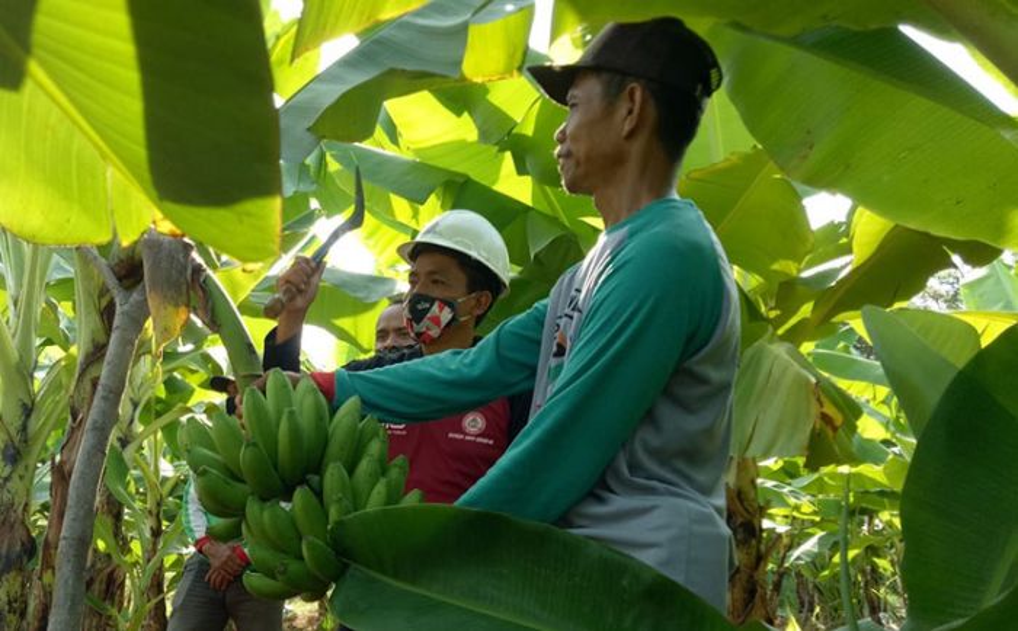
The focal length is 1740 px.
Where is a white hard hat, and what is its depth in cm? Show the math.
Position in the image: (466, 240)
Endpoints: (423, 227), (508, 255)
Size in the image = sqrt((508 - 423)**2 + (255 - 227)**2) = 89 px
True size ~ 19.3 cm
Depth = focal length * true size / size in the image = 1740 * 19.3 / 89 = 377.3 cm
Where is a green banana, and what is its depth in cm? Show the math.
Position in the image: (311, 420)
Endpoints: (307, 377), (317, 470)
Size in the image = sqrt((317 - 307)**2 + (470 - 377)**2) = 94 px
True size ~ 14.4 cm
Depth = focal length * true size / size in the image = 1740 * 14.4 / 94 = 266.6 cm
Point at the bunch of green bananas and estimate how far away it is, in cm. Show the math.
Position in the image: (293, 483)
Endpoints: (281, 372), (298, 593)
Size in the image = sqrt((298 - 281)**2 + (593 - 372)**2) = 222 px
True size ~ 33.1 cm
Depth = focal length * true size / size in the image = 1740 * 33.1 / 222 = 259.4 cm
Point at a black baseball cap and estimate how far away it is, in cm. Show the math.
Position in the image: (642, 58)
Endpoints: (527, 69), (713, 54)
Size in the image = sqrt((713 - 527)**2 + (69 - 54)**2) = 187 px
True size ~ 30.1 cm
Depth = focal length * true size / size in the image = 1740 * 30.1 / 187 = 280.1 cm
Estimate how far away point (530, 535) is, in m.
2.44
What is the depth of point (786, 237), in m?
4.13
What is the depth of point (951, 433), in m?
2.53
